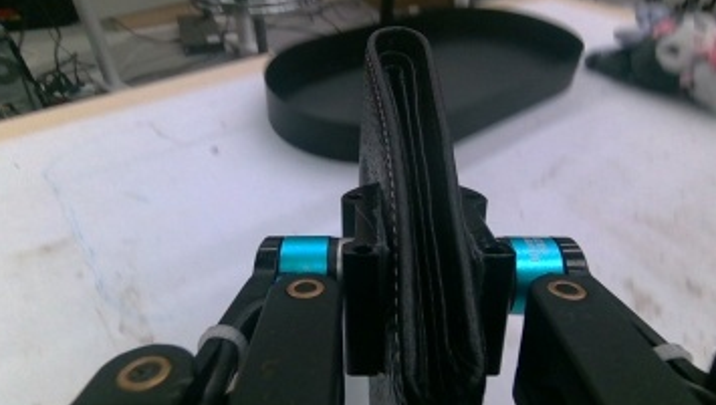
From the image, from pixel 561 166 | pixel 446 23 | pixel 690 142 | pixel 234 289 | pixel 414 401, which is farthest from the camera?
pixel 446 23

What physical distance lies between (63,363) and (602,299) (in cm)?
19.6

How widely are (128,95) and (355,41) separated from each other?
0.193 meters

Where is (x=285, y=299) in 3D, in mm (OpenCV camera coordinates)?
(-12, 16, 74)

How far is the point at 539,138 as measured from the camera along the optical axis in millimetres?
314

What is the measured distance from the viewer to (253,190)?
0.262 meters

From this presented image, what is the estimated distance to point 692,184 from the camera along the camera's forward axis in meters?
0.275

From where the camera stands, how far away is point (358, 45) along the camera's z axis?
39.1cm

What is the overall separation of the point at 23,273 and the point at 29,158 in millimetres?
109

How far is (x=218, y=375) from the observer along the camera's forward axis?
65 mm

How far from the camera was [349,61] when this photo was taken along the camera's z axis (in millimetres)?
392

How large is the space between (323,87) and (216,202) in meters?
0.156

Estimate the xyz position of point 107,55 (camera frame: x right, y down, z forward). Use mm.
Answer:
(-864, -509, 1550)

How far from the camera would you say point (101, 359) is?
0.177m

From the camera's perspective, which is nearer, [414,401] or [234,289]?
[414,401]

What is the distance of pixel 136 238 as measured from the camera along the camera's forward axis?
230 mm

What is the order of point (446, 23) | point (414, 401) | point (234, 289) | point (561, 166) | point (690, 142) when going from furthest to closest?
point (446, 23)
point (690, 142)
point (561, 166)
point (234, 289)
point (414, 401)

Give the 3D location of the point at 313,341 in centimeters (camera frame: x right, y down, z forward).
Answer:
(-0.6, 2.0, 6.3)

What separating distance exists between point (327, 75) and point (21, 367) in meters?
0.290

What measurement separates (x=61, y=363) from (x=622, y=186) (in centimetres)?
31.0

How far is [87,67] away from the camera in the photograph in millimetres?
1717

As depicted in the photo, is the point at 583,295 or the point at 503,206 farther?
the point at 503,206
